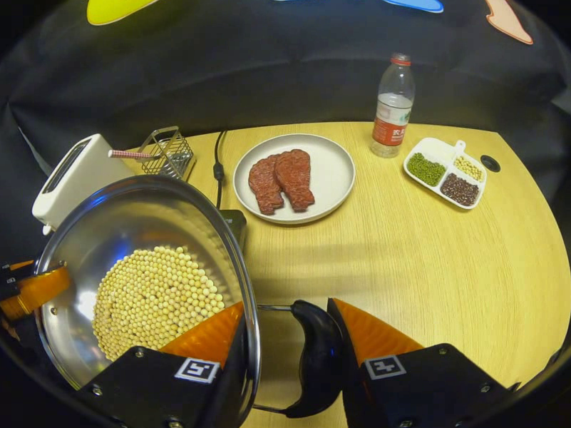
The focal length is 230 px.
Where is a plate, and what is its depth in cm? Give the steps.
Position in the image: (331, 160)
Edge pixels: (233, 178), (354, 178)
Size in the image = 354 - 233 = 121 px
Actual size: about 20.8 cm
Depth = focal length * actual size / size in the image = 230 * 20.8 / 121 = 39.5 cm
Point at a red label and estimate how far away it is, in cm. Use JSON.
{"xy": [388, 135], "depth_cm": 35.8}
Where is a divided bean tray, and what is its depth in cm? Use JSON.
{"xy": [435, 149], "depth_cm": 37.8}
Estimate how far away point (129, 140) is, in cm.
50.4
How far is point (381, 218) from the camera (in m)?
0.328
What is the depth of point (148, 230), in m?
0.192
